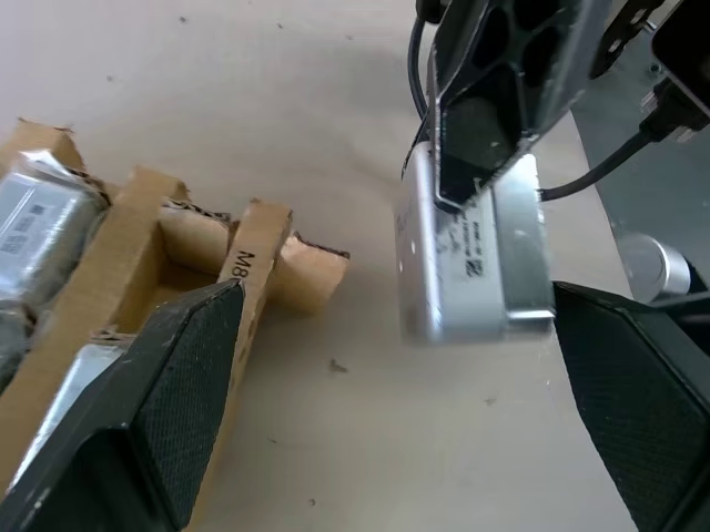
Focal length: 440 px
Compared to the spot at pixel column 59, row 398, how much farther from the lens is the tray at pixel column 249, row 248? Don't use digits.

five centimetres

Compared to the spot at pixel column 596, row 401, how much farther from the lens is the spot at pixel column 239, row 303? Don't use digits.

two centimetres

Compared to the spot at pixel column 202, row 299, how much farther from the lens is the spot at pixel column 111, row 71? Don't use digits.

thirteen centimetres

